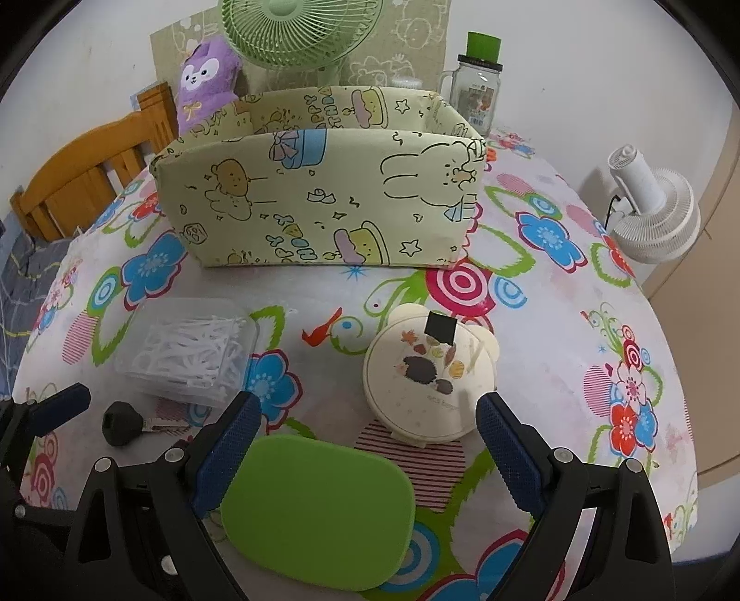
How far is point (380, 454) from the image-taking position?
128 millimetres

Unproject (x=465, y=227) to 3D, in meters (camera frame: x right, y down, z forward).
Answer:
(0.059, -0.054, 0.159)

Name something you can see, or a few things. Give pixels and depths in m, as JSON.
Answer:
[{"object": "flat green rounded-rectangle lid", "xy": [319, 509], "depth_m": 0.107}]

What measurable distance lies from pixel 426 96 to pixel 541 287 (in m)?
0.199

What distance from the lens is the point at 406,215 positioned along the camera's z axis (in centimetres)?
15.2

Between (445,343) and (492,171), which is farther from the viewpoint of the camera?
(492,171)

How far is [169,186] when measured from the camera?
12.5 centimetres

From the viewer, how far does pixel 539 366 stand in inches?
6.06

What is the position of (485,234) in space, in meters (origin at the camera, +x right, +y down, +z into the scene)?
(0.100, -0.070, 0.222)

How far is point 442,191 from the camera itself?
0.455ft

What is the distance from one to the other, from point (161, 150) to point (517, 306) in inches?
28.21

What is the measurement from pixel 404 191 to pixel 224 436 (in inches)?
5.41

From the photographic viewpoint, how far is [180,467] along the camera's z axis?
0.060 metres

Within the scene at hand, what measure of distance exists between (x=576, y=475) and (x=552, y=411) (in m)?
0.098

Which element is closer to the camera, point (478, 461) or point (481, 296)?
point (478, 461)

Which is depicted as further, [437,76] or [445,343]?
[437,76]

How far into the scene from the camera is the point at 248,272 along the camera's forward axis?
19.2cm

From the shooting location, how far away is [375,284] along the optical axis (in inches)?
7.36
